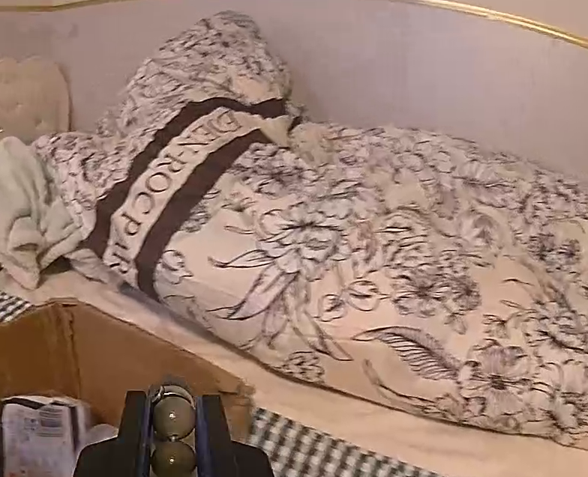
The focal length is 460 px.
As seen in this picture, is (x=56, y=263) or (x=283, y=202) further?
(x=56, y=263)

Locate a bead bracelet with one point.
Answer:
(171, 459)

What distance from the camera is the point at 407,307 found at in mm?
529

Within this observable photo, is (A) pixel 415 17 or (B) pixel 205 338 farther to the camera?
(A) pixel 415 17

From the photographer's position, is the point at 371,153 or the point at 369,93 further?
the point at 369,93

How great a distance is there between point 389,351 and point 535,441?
0.814 feet

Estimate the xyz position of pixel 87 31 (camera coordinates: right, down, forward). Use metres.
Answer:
(-0.721, -0.806, 1.500)

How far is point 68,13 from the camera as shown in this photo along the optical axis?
1505mm

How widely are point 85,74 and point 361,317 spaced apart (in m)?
1.519

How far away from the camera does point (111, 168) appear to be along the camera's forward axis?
0.643 metres

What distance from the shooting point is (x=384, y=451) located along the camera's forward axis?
1.562 ft

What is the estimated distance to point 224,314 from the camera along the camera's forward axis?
559mm

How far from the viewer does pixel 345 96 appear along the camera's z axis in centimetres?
123.6

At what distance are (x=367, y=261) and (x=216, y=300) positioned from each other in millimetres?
191

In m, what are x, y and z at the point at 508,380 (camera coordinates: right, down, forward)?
(0.264, 0.155, 0.493)

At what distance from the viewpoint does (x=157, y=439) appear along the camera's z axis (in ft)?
0.354

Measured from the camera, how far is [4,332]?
349mm

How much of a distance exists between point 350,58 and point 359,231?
2.546 ft
